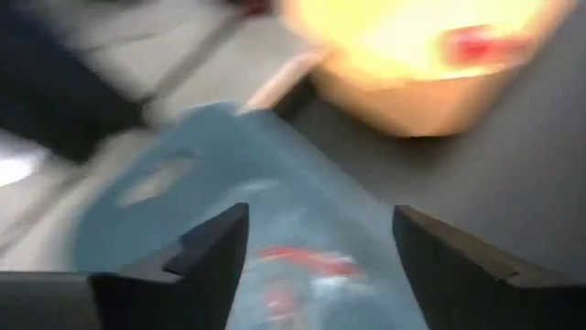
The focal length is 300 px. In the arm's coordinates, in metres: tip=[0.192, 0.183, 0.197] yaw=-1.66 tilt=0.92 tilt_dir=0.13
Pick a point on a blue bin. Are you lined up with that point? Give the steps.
Blue bin: at (274, 174)
Where the gripper would land if lowered vertically: (364, 292)
Offset right in the image ~ -0.076 m
Offset up in the image ~ 0.112 m
Image right, in the arm's axes = (cos(yaw), sin(yaw)) = (cos(-1.66), sin(-1.66)) = (-0.089, -0.996)
Image up, in the arm's axes = (-sin(yaw), cos(yaw)) = (0.996, -0.089)
Move = offset right * image right + offset up * image up = -0.076 * (-0.089, -0.996) + 0.112 * (0.996, -0.089) = (0.118, 0.066) m
Goal = tip + move = (0.192, 0.183) + (0.118, 0.066) = (0.310, 0.249) m
Length of the move = sqrt(0.118**2 + 0.066**2) = 0.135 m
Lined up (within 0.02 m)? 0.135 >= 0.02, so no
